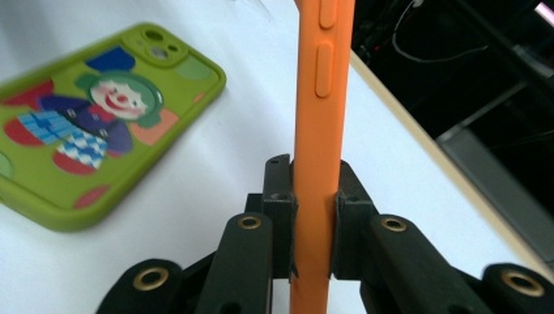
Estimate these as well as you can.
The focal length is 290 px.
The slim orange silicone phone case located at column 324, row 131: more than 1 in from the lens or not? (Y/N) Y
So which is further, the spot at pixel column 395, row 52 or the spot at pixel column 439, row 225? spot at pixel column 395, row 52
Estimate the distance from the camera to the spot at pixel column 123, row 111. Measure in inches. Round it. Just the number. 6
The spot at pixel column 209, row 130 — depth, in inches? Round it. Just the number. 8
